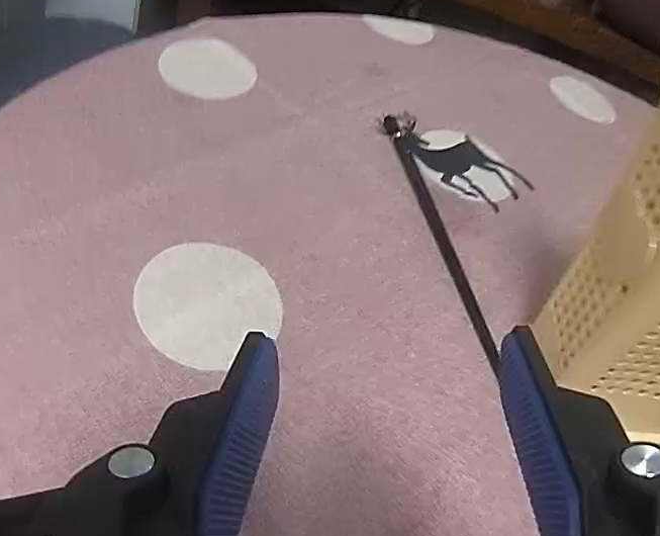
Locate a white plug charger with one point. not in view
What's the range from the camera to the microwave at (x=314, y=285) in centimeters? microwave not visible
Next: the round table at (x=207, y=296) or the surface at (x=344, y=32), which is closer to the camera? the round table at (x=207, y=296)
